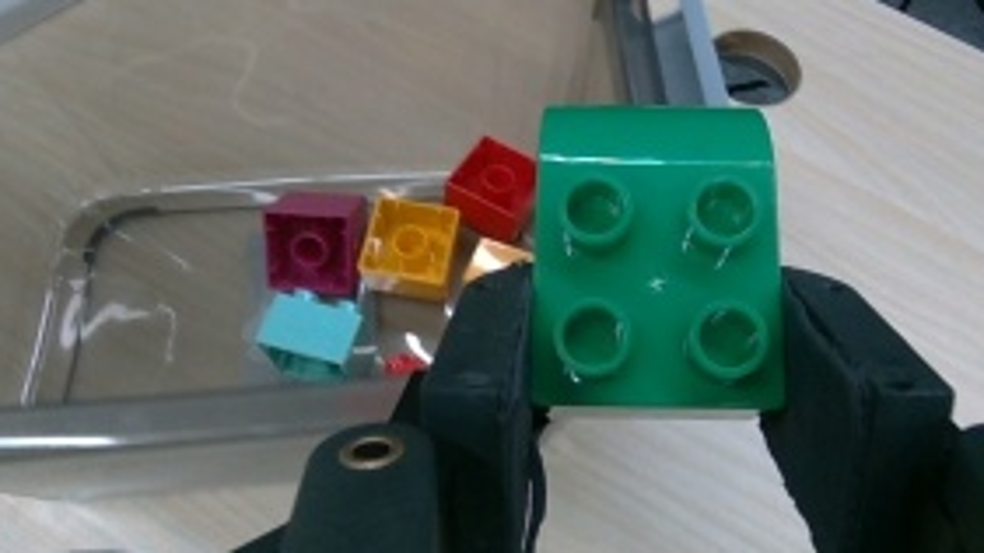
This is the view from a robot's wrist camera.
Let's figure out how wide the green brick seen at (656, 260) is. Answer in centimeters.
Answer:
3.1 cm
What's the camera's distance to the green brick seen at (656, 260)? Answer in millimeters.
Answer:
97 mm
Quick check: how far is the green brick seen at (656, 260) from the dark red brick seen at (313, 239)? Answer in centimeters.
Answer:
22.6 cm
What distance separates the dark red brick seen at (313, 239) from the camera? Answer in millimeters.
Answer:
291 mm
